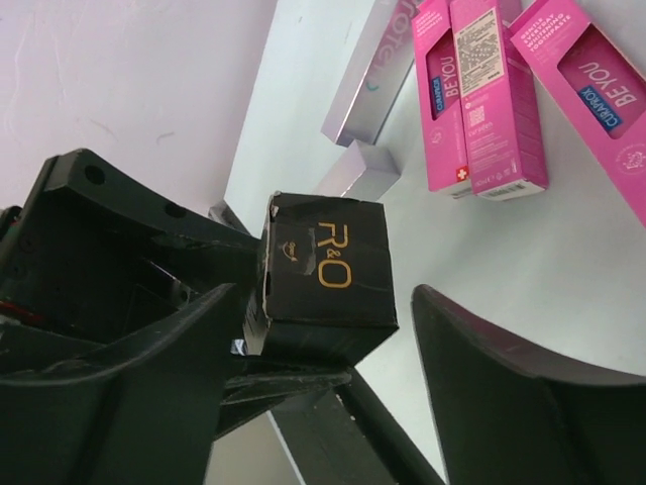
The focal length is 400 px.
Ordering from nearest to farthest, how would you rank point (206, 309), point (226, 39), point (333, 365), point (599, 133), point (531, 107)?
point (206, 309) < point (333, 365) < point (599, 133) < point (531, 107) < point (226, 39)

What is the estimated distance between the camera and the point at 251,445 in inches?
22.00

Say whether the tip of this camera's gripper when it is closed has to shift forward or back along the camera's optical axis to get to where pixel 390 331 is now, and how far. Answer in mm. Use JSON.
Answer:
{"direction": "back", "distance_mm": 26}

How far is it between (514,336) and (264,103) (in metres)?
0.622

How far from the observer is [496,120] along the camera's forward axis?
0.850 ft

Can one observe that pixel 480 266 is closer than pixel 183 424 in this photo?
No

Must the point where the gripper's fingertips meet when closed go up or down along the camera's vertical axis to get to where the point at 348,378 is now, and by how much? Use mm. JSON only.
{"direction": "down", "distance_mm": 38}

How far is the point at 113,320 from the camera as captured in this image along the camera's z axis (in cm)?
15.7

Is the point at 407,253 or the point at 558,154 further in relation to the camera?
the point at 407,253

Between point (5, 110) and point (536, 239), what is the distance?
71.0 cm

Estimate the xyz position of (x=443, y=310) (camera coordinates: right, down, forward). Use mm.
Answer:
(32, 18, 110)

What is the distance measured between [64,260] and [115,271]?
0.023 metres

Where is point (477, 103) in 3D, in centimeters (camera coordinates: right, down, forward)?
(10.4, -9.8, 27.2)

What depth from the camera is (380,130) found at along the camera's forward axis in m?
0.400

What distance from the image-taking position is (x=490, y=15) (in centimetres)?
27.1

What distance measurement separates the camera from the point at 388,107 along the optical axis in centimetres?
38.9

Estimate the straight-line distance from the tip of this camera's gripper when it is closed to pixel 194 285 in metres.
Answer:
0.076

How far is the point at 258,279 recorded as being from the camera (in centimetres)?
13.7

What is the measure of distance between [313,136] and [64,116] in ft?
1.345

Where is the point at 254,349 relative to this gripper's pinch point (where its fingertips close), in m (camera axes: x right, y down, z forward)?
(-0.027, 0.023, 0.002)

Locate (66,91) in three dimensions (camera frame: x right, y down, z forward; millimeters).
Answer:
(-398, -234, 594)

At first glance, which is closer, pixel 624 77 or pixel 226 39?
pixel 624 77

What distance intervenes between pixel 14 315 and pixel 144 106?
0.620m

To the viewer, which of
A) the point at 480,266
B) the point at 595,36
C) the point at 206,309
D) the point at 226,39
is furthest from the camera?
the point at 226,39

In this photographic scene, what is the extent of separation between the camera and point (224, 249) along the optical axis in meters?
0.169

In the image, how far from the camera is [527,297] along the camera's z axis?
264mm

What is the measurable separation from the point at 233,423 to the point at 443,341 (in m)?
0.111
